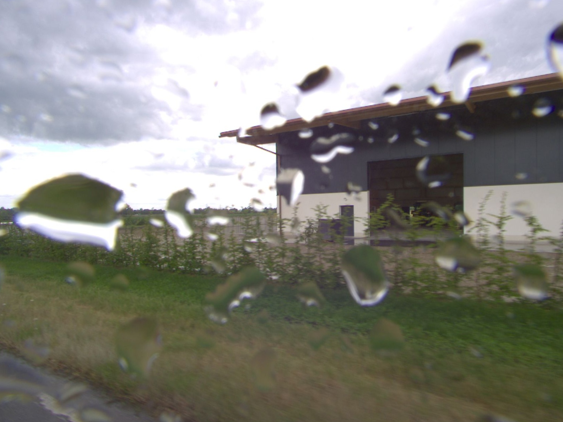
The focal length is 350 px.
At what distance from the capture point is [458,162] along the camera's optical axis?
132 feet

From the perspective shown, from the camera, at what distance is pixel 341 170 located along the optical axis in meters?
24.8

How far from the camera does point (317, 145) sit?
25.9 meters

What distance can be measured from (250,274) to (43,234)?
11.0 m

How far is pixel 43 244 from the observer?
14.8 metres

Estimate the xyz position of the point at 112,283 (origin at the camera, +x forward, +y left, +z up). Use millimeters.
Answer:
(9850, 4681, -1937)

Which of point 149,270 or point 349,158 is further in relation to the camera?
point 349,158

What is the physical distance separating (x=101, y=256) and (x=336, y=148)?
17.3 meters

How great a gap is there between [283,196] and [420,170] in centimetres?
2287

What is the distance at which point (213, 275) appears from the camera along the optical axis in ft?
31.2

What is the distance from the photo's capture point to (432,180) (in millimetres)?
41792

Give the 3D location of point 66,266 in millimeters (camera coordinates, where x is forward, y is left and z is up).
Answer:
(12646, 7610, -1879)

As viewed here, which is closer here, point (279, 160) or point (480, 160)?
point (480, 160)

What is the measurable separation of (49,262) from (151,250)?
18.8 feet

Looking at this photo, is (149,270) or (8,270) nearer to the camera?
(149,270)

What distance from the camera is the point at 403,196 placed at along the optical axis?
4373cm

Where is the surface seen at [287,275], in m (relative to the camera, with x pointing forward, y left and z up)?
(8.12, -0.16, -1.45)

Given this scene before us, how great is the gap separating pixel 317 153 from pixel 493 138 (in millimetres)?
11385

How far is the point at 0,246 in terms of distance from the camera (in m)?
16.7

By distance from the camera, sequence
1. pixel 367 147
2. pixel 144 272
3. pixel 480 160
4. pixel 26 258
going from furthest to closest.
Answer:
pixel 367 147 > pixel 480 160 > pixel 26 258 > pixel 144 272

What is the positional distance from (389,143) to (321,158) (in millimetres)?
5037

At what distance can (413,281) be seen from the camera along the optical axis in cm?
658

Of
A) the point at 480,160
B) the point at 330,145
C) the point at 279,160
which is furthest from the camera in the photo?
the point at 279,160
